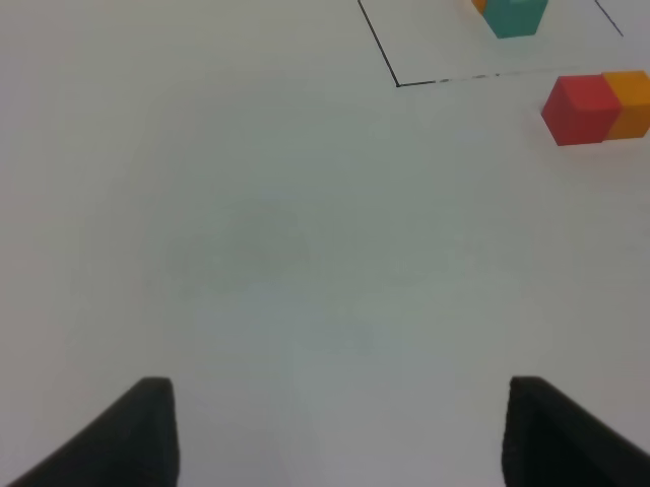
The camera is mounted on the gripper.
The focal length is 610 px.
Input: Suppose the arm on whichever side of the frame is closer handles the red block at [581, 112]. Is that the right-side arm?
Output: yes
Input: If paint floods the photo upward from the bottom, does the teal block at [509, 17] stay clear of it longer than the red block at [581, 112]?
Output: yes
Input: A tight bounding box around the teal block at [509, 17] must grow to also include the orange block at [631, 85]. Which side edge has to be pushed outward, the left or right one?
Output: right
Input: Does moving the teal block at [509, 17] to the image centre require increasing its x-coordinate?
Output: no
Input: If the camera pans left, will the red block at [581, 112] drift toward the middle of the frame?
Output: no
